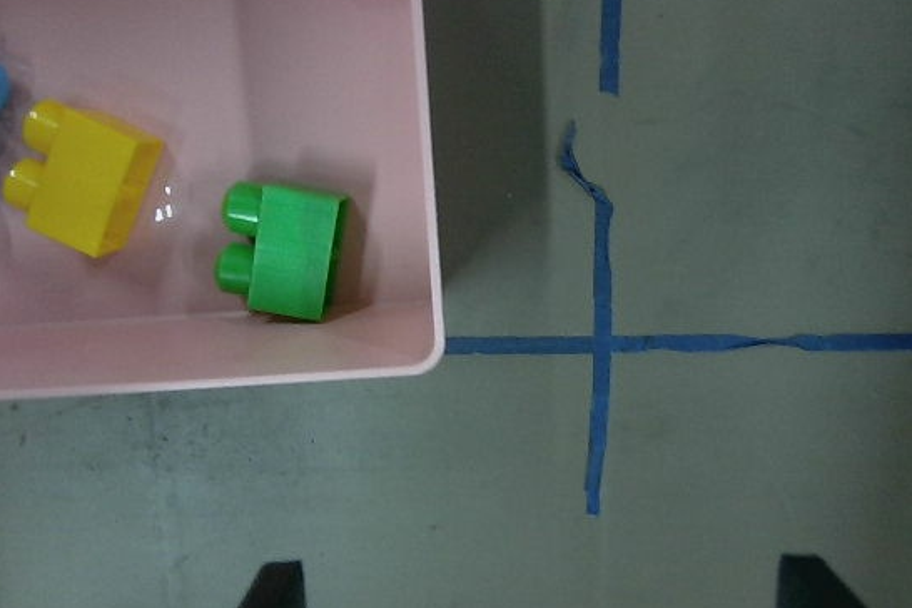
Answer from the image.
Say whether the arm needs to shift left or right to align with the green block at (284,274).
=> My answer: left.
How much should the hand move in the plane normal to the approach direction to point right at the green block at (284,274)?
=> You'd move 0.110 meters to the left and 0.043 meters up.
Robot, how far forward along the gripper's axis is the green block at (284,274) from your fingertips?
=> Approx. 0.235 meters.
